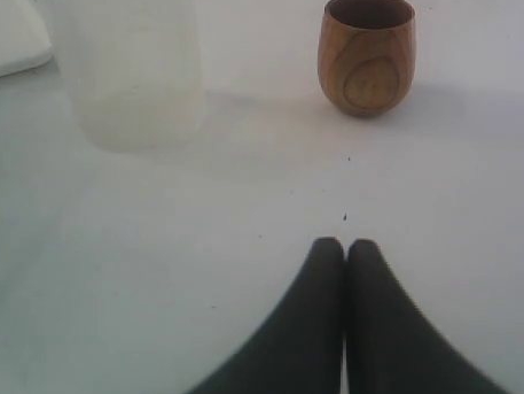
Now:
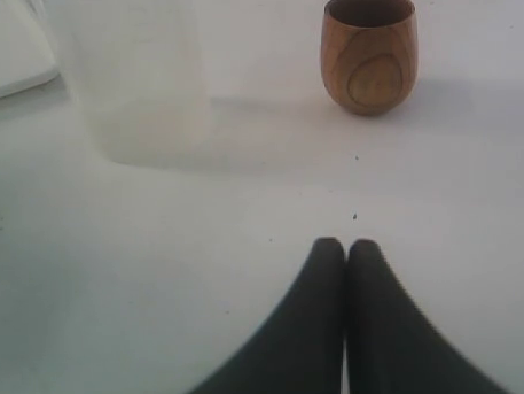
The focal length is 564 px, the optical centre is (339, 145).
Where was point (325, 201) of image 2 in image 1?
[316, 200]
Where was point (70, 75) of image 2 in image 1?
[64, 59]
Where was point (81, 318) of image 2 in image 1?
[65, 306]
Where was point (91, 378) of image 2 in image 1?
[72, 367]
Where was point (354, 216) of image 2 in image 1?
[345, 217]
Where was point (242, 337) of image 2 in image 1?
[227, 332]
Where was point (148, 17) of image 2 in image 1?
[148, 6]
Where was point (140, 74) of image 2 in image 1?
[137, 63]
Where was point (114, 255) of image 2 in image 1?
[100, 244]
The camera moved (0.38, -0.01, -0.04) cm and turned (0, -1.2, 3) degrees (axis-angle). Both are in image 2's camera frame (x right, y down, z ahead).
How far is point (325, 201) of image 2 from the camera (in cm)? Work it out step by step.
Same point in image 1: (316, 200)
Lens distortion: small
Without the rotation = (316, 200) rotated by (0, 1.2, -3) degrees = (331, 201)
Shift in x = 331 - 325 = 6 px, too small to triangulate
Estimated depth ≈ 39.0 cm
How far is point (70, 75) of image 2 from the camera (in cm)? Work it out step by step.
Same point in image 1: (64, 59)
Lens distortion: small
Without the rotation = (64, 59) rotated by (0, 1.2, -3) degrees = (74, 74)
Shift in x = 74 - 70 = 4 px, too small to triangulate
Estimated depth ≈ 37.2 cm
